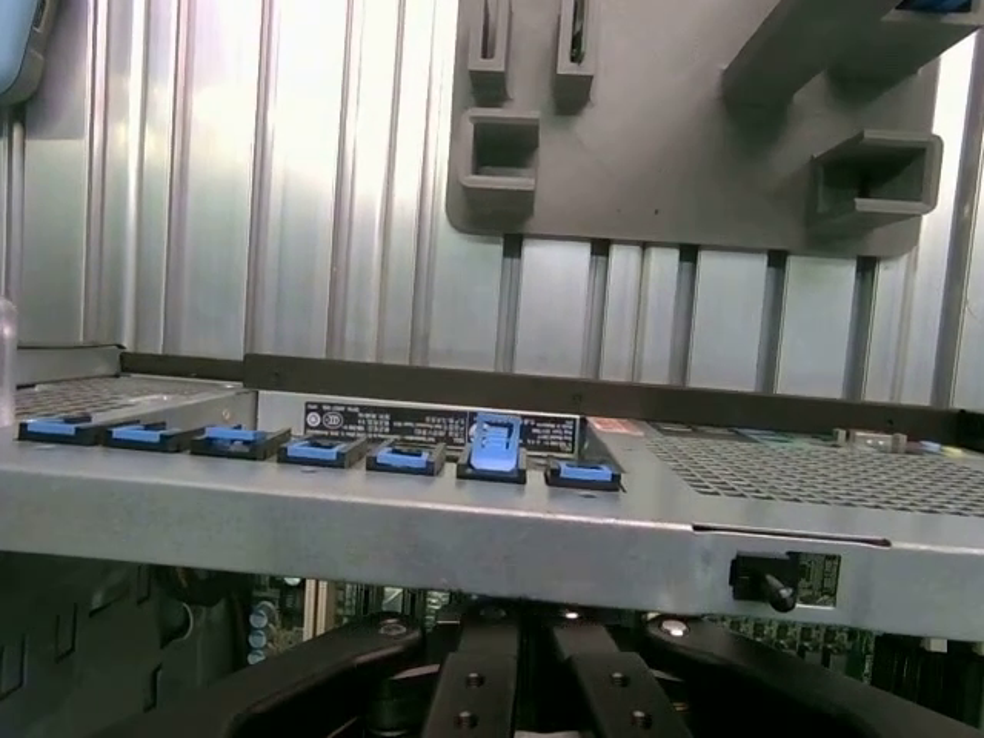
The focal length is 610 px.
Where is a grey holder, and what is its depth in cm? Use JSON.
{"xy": [877, 180], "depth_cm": 25.1}
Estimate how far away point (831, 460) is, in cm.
20.0
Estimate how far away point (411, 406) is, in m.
0.269
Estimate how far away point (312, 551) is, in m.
0.114
